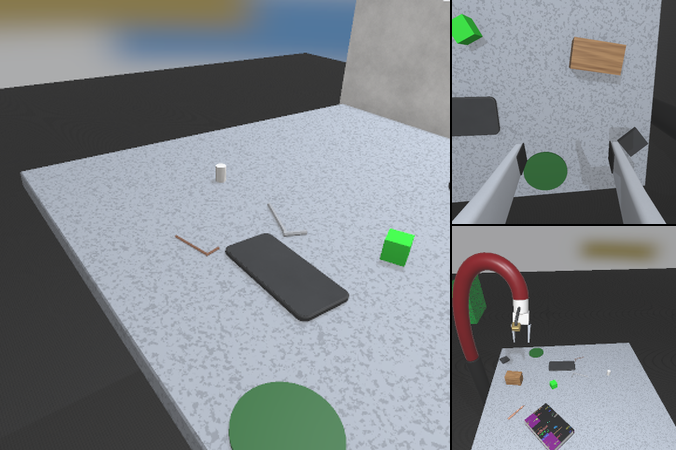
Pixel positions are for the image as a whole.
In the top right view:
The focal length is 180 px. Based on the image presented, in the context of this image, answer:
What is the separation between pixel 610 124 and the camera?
355mm

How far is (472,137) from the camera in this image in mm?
358

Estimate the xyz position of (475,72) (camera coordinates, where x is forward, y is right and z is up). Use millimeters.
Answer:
(324, -155, 70)

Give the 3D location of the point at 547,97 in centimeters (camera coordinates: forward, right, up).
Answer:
(33.8, -3.1, 2.7)

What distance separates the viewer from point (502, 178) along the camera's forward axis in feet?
0.324

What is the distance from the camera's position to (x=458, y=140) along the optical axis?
35.9 cm

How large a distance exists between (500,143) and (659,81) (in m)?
1.129

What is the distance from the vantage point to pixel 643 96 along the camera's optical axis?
340mm

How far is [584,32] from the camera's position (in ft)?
1.006

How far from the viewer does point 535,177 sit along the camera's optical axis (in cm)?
38.2

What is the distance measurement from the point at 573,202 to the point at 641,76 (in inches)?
52.65

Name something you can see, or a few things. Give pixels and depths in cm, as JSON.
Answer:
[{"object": "coaster", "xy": [545, 170], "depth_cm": 37.8}, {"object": "phone", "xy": [453, 116], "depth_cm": 33.7}, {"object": "tile", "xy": [632, 142], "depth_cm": 35.7}, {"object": "block", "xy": [597, 56], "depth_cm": 26.4}]

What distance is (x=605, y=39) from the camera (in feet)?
1.018

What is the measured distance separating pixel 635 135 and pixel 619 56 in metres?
0.174
